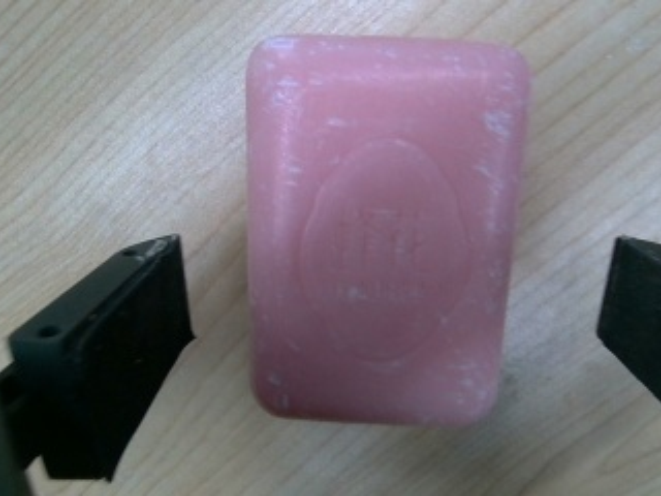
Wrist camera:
Measured from the camera, the pink soap bar is 7.8 centimeters away.
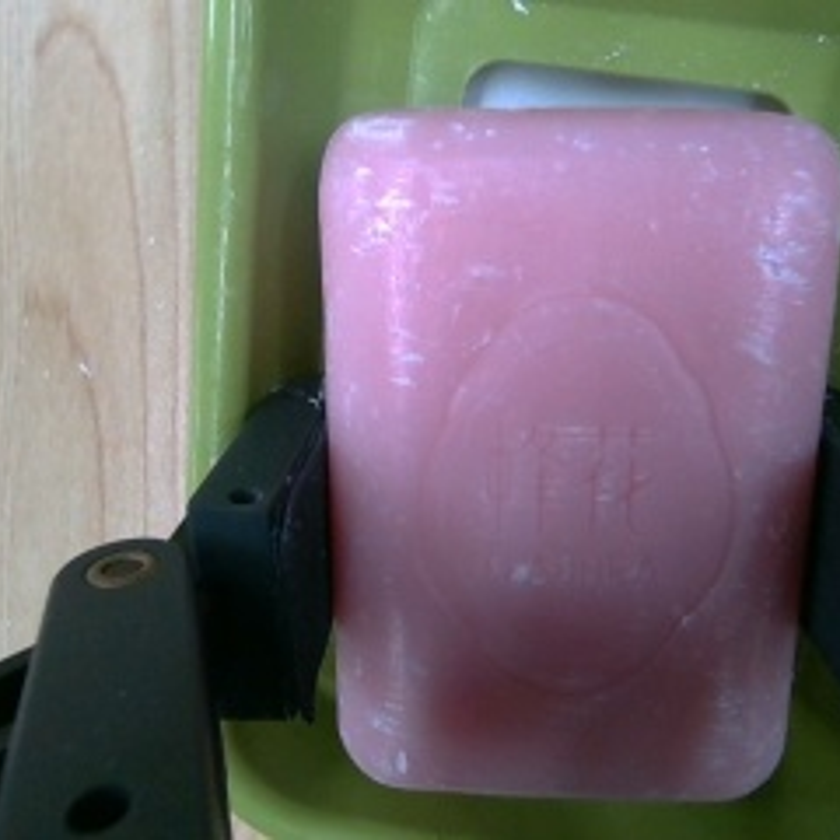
Measured from the camera, the pink soap bar is 6.9 centimeters away.
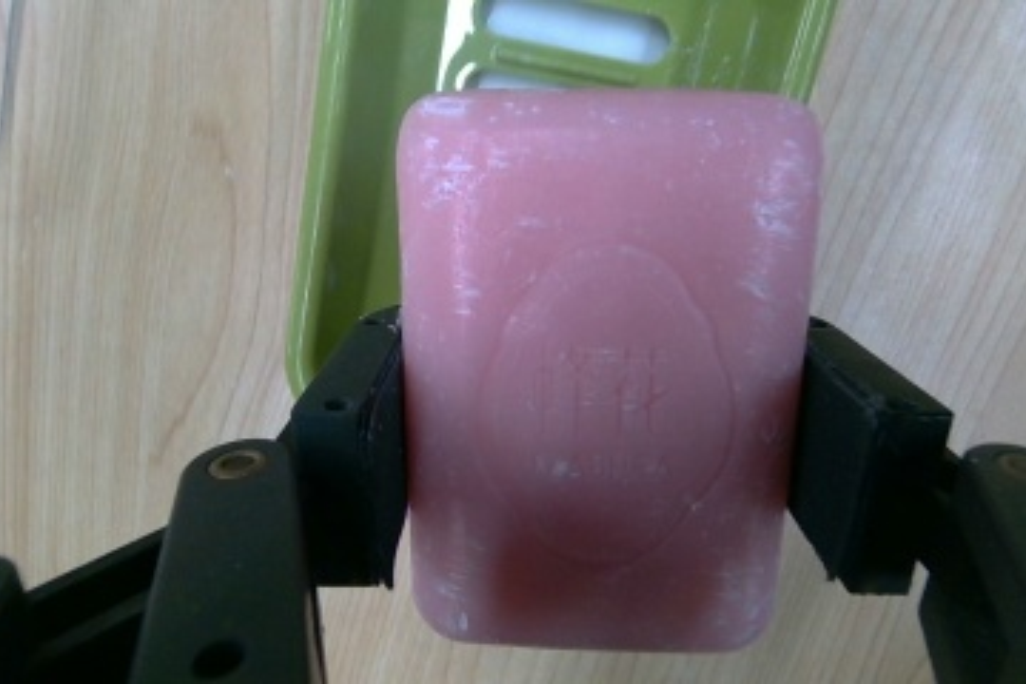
Measured from the camera, the green soap dish is 14.1 centimeters away.
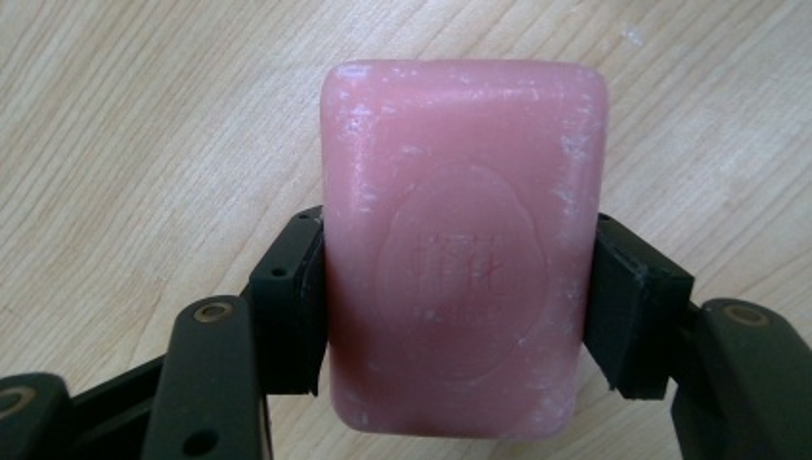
Measured from the camera, the pink soap bar is 7.0 centimeters away.
